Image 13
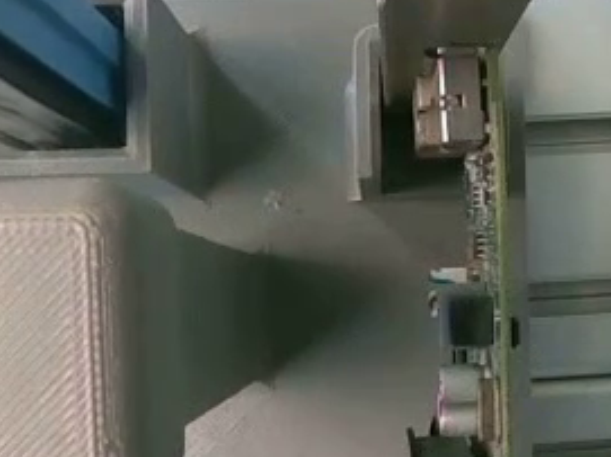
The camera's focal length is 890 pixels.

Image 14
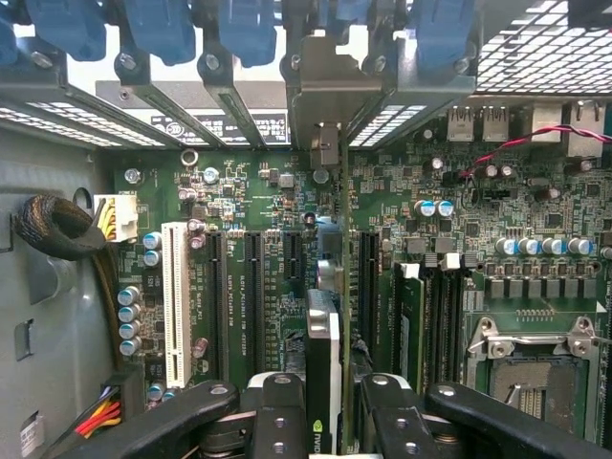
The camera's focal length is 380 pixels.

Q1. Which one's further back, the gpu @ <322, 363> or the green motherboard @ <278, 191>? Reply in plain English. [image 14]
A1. The farther one is the green motherboard.

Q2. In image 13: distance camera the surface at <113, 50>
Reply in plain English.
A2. Looks like 18.1 centimeters.

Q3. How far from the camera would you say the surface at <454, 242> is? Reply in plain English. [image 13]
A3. 21.5 centimeters or so.

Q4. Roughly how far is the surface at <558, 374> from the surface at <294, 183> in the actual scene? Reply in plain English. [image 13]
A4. 8.0 centimeters

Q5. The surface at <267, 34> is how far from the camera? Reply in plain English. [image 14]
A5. 8.2 centimeters or so.

